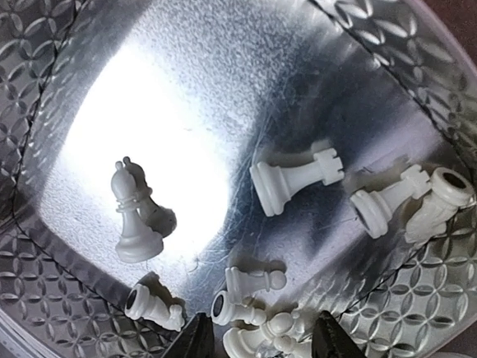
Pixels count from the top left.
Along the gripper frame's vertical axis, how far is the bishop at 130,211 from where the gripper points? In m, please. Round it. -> Up by 0.04 m
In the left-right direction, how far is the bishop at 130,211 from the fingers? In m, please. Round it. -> Left by 0.05 m
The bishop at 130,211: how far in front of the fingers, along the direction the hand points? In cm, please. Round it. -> ~2 cm
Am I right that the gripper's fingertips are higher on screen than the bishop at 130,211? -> No
